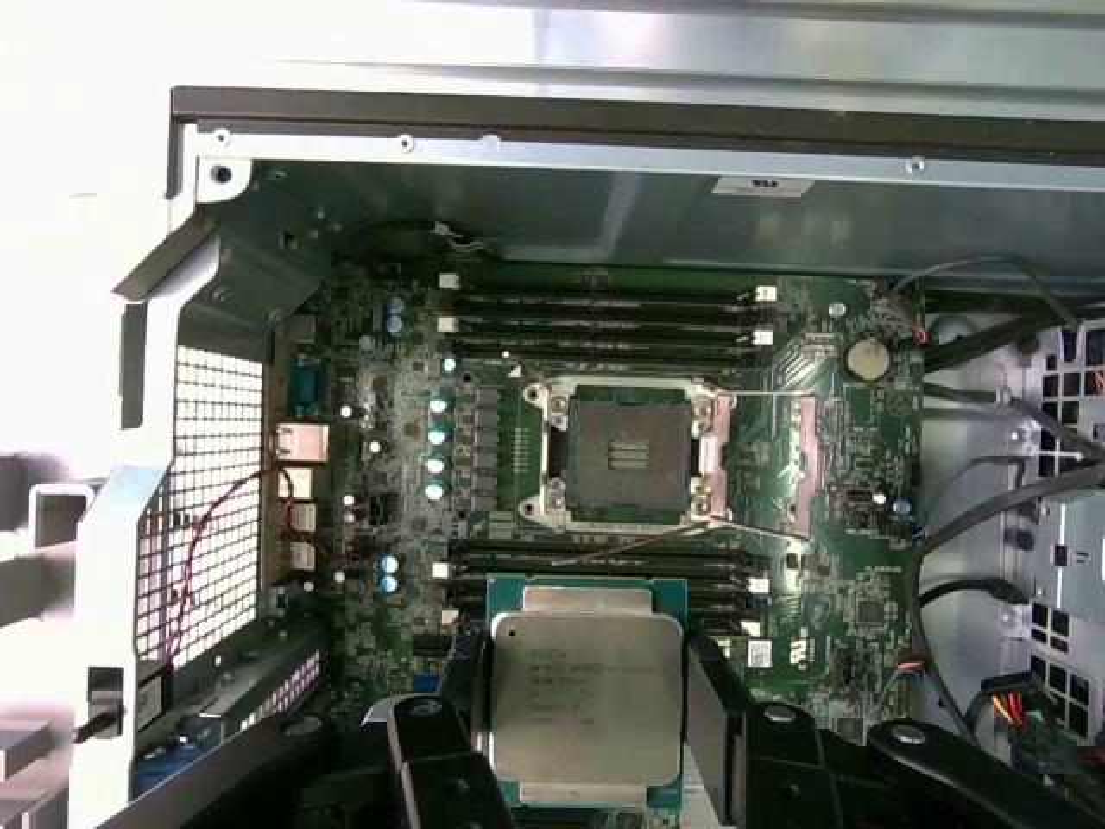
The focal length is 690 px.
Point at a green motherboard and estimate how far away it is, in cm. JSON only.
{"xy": [543, 418], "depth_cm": 33.1}
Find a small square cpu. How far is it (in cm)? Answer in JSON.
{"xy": [584, 712], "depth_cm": 15.1}
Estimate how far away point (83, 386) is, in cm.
35.2
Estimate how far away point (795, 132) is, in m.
0.182
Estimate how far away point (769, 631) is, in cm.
33.4
